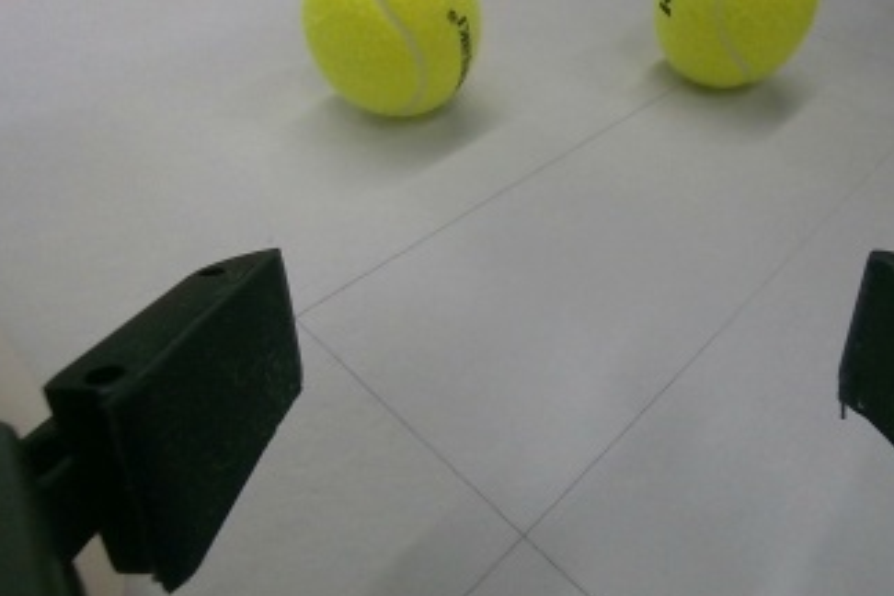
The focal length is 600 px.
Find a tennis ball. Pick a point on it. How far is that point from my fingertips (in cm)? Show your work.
Where the fingertips would meet: pixel (558, 302), depth ~ 10.8 cm
Tennis ball: pixel (393, 45), depth ~ 20.5 cm
Ahead = object depth - fingertip depth = 20.5 - 10.8 = 9.7 cm
Right of the fingertips ~ -5.2 cm
Down from the fingertips ~ -9.3 cm
Total distance = sqrt(ahead**2 + right**2 + down**2) = sqrt(9.7**2 + (-5.2)**2 + (-9.3)**2) = 14.4 cm
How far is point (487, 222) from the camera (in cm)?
20.5
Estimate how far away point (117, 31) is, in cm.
28.4
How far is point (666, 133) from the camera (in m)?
0.250
